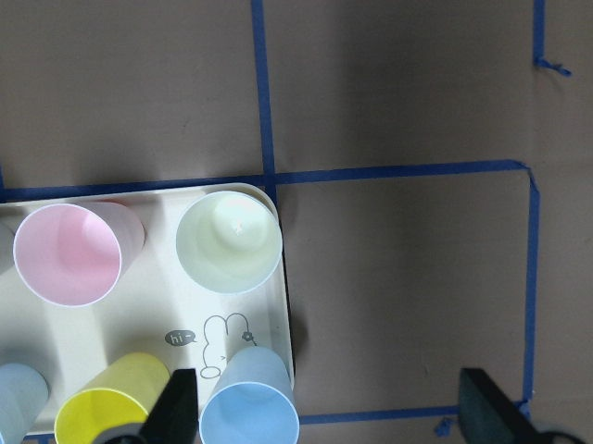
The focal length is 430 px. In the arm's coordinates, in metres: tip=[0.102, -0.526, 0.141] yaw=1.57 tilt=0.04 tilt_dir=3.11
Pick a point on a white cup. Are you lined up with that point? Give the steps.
White cup: at (229, 236)
Where the gripper would land: (315, 272)
Offset right in the image ≈ -0.072 m
Offset up in the image ≈ 0.034 m
Image right, in the arm's axes = (cos(yaw), sin(yaw)) = (cos(1.57), sin(1.57)) = (0.001, 1.000)
Image up, in the arm's axes = (-sin(yaw), cos(yaw)) = (-1.000, 0.001)
Move = offset right · image right + offset up · image up = -0.072 · (0.001, 1.000) + 0.034 · (-1.000, 0.001) = (-0.034, -0.072) m
New position = tip + move = (0.102, -0.526) + (-0.034, -0.072) = (0.068, -0.598) m
Distance to move = √((-0.034)² + (-0.072)²) = 0.080 m
Lined up (within 0.02 m)? 0.080 ≥ 0.02, so no
